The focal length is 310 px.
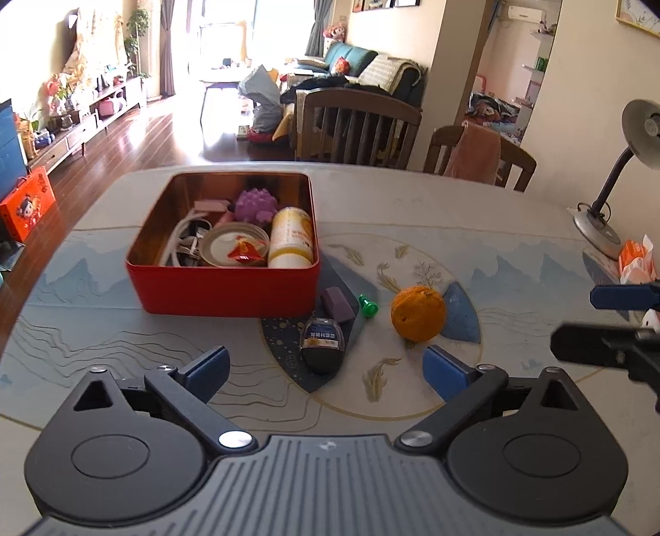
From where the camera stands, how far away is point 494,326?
0.320 m

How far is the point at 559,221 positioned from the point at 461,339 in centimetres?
52.2

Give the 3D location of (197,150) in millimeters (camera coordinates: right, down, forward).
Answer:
(-1076, -1043, 2283)

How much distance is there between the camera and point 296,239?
297 millimetres

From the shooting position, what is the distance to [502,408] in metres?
0.080

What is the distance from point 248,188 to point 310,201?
4.14 inches

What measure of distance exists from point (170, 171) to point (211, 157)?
6.516 ft

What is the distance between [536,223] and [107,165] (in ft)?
9.417

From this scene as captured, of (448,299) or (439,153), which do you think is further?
(439,153)

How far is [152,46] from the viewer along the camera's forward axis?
2.831 m

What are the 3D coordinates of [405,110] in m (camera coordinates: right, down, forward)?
(0.299, -0.618, 1.017)

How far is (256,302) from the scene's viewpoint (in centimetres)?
27.7

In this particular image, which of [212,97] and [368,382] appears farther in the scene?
[212,97]

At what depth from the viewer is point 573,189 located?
2.595 feet

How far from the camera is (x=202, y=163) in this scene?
211.8 cm

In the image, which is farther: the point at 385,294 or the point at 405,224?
the point at 405,224

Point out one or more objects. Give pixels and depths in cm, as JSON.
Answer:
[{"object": "small purple block", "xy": [338, 304], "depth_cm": 29.8}, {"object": "tiny green peg", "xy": [368, 306], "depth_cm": 30.4}, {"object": "spiky purple ball", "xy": [256, 204], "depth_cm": 34.4}, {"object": "blue label", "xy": [323, 343], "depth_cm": 26.2}, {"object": "square red metal tin", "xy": [225, 285], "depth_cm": 25.6}, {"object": "white-and-yellow cylindrical bottle", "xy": [291, 237], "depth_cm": 29.7}]

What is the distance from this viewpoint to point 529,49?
2709mm
